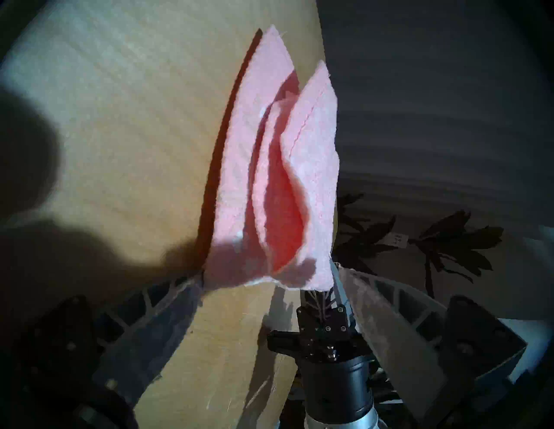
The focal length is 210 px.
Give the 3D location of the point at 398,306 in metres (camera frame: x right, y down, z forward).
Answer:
(0.047, 0.035, 0.073)

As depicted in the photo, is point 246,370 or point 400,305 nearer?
point 400,305

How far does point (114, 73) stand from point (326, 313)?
23.0 centimetres

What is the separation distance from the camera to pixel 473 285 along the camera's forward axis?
0.943 m

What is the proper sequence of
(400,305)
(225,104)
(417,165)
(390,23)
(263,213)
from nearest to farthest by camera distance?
1. (400,305)
2. (225,104)
3. (263,213)
4. (390,23)
5. (417,165)

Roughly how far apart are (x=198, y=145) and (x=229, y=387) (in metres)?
0.208

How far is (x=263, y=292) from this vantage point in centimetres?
20.6

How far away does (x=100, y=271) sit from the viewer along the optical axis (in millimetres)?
67

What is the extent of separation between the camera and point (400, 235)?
3.548ft

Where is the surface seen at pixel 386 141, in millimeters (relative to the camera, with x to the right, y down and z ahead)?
(516, -327, 913)

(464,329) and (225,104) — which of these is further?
(225,104)

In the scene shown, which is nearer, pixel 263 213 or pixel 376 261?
pixel 263 213

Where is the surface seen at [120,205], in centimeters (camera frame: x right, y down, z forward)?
(-5.5, -0.3, 7.1)

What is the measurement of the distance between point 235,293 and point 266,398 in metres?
0.276

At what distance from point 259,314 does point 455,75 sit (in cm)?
92.5

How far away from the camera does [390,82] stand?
2.271ft

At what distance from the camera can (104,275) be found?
0.068m

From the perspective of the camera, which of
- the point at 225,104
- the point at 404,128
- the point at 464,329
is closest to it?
the point at 464,329

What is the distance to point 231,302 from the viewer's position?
6.04 inches

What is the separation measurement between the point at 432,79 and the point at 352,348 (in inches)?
34.57

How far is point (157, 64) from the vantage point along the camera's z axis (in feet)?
0.235

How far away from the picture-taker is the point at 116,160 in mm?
67

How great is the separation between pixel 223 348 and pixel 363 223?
1.158 metres
